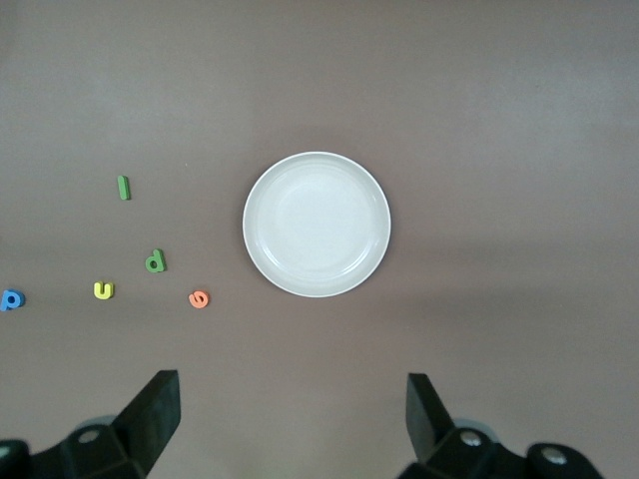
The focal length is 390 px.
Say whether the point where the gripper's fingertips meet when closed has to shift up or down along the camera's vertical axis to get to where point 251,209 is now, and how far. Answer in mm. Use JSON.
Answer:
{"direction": "up", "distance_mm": 103}

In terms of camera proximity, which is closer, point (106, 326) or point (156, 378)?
point (156, 378)

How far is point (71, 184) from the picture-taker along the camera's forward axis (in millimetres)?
528

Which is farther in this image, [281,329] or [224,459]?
[224,459]

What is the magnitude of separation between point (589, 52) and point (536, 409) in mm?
523

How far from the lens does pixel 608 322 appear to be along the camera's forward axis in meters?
0.575

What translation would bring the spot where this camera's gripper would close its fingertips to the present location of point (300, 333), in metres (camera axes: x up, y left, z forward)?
(-0.078, 0.022, 0.411)

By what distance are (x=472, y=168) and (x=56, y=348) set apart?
66.3cm

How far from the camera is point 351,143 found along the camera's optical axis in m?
0.521

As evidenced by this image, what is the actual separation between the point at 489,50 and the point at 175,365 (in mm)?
628

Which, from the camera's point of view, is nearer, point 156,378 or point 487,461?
point 487,461

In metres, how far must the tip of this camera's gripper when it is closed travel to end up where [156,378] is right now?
0.056

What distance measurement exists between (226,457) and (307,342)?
0.784 feet

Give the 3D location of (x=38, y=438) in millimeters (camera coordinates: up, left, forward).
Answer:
(-312, 447, 605)

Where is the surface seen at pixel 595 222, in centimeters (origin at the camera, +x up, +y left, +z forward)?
(2.7, -39.0, 54.5)

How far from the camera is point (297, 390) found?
1.946 ft

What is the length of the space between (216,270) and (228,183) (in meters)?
0.127

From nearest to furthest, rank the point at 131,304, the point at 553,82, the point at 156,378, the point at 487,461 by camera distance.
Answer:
the point at 487,461 → the point at 156,378 → the point at 553,82 → the point at 131,304

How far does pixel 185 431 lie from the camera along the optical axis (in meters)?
0.606

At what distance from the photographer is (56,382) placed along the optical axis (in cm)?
58.7

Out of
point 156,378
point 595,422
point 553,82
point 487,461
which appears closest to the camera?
point 487,461

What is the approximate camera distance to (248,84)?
505mm

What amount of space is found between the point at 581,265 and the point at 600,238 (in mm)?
47

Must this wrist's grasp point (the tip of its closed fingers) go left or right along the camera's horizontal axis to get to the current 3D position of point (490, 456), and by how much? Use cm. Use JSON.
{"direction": "right", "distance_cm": 5.4}

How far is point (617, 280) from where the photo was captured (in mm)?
563

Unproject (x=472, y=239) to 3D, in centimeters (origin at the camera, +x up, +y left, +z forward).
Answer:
(0.3, -21.4, 54.9)

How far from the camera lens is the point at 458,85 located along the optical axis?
50.8 centimetres
